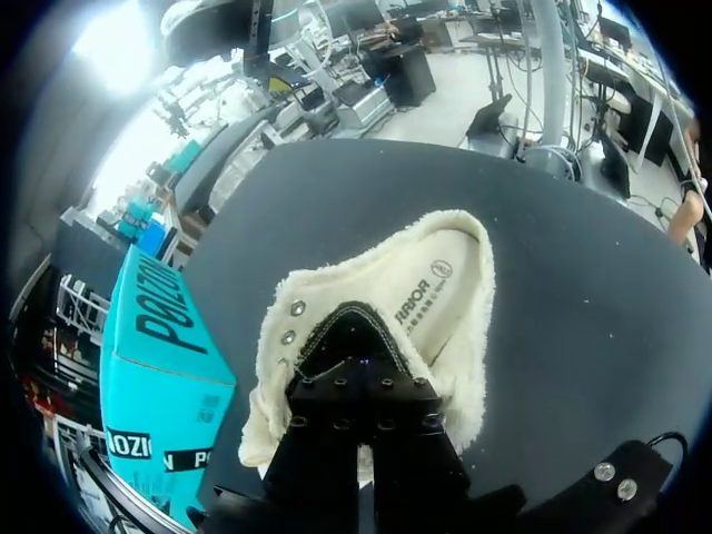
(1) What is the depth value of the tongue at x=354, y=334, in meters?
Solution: 0.12 m
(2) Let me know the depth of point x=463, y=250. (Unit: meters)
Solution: 0.15 m
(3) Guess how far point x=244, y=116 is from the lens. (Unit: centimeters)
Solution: 323 cm
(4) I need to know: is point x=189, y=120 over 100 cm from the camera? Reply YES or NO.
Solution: YES
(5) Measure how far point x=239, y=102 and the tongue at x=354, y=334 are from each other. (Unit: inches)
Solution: 189 in
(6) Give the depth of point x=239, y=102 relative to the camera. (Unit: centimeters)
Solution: 298 cm
